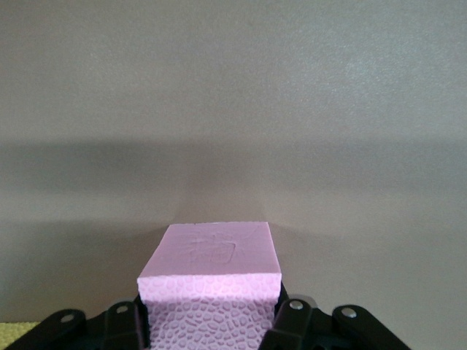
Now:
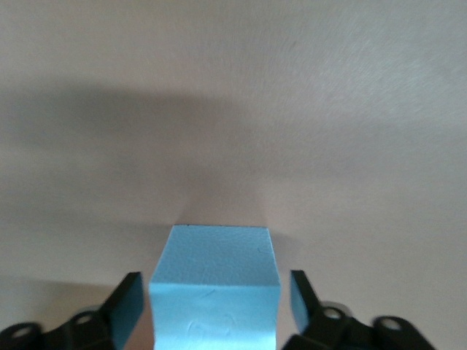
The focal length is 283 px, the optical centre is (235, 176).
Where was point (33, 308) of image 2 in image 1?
[14, 258]
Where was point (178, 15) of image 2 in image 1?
out of view
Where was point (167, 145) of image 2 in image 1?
[136, 41]
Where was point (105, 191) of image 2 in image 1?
[76, 104]
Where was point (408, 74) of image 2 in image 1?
out of view
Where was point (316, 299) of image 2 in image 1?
on the gripper
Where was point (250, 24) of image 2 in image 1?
out of view
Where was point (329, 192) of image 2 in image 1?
[322, 74]
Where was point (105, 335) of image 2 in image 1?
on the gripper
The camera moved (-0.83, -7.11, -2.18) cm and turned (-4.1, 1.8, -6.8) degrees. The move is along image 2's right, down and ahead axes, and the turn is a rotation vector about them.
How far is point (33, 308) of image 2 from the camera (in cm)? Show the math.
Match in image 1: (14, 258)
Lens distortion: small
Corrected for the turn = (14, 258) rotated by (4.1, -1.8, 6.8) degrees = (-4, 211)
Parallax in y = 211 - 308 = -97 px
Pixels from centre = 211 - 176 = 35 px
Depth = (focal length * move down - pixels from centre * move ahead) / parallax = (283 * (-7.11) - 35 * (-2.18)) / (-97) = (-2012.13 - (-76.3)) / (-97) = -1935.83 / (-97) = 20.0 cm
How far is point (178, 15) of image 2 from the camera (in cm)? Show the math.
Match in image 1: out of view, so can't triangulate
Depth by eye ≈ 14.5 cm
